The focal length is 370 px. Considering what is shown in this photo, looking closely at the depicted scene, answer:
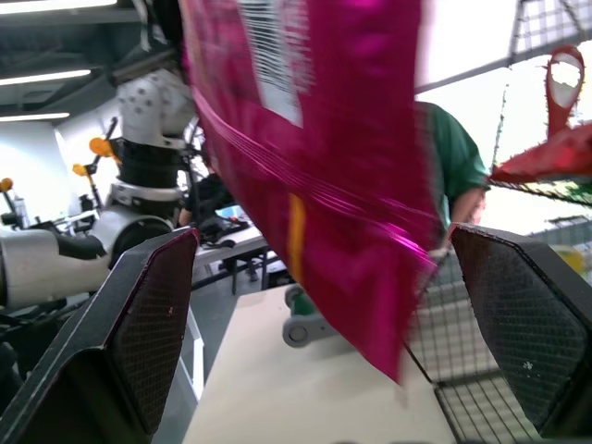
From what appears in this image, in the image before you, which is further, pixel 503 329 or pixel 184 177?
pixel 184 177

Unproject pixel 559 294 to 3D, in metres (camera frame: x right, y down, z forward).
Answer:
(0.048, 0.013, 0.064)

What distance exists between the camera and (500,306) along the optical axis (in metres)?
0.080

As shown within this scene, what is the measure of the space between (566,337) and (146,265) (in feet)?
0.253

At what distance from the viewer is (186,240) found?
0.095 m

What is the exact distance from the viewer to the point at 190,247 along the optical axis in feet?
0.318

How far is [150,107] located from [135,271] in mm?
277

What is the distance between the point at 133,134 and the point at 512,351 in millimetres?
326

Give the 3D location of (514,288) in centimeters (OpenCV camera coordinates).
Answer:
(4.6, 1.4, 7.5)

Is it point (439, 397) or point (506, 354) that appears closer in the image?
point (506, 354)

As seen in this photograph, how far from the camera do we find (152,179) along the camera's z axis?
13.56 inches

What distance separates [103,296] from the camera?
0.216ft

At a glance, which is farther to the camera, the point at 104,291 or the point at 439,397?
the point at 439,397

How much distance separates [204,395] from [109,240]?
0.868ft

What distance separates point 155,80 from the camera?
0.302 m

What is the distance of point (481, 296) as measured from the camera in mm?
88

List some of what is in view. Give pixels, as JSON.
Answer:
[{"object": "bag", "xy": [314, 177]}]

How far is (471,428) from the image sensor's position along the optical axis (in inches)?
12.95
